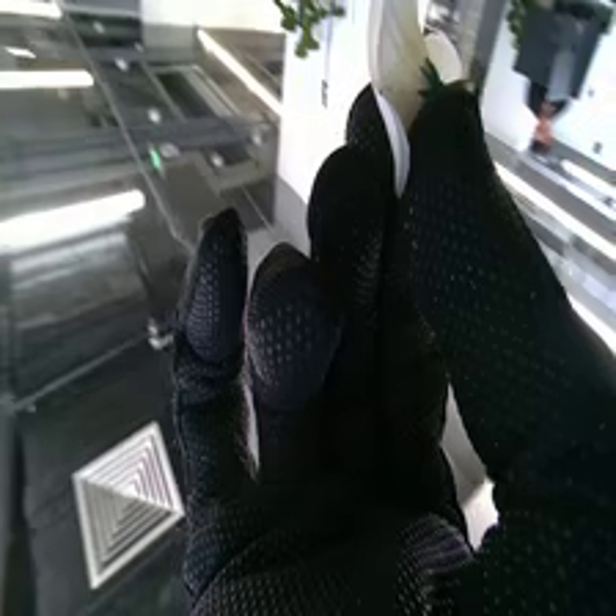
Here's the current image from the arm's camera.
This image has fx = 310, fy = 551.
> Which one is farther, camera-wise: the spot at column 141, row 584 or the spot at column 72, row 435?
Farther: the spot at column 72, row 435
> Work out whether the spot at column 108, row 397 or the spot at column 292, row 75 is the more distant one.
Probably the spot at column 292, row 75.
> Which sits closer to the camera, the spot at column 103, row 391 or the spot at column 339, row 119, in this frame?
I'd say the spot at column 103, row 391.
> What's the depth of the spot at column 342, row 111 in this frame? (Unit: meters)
Roughly 2.88 meters from the viewpoint.
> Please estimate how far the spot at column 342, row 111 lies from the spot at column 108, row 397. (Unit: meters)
~2.32 meters
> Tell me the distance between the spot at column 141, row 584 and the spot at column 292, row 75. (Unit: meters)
approx 2.70 meters
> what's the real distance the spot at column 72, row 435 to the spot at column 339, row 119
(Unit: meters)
Looks like 2.52 meters.
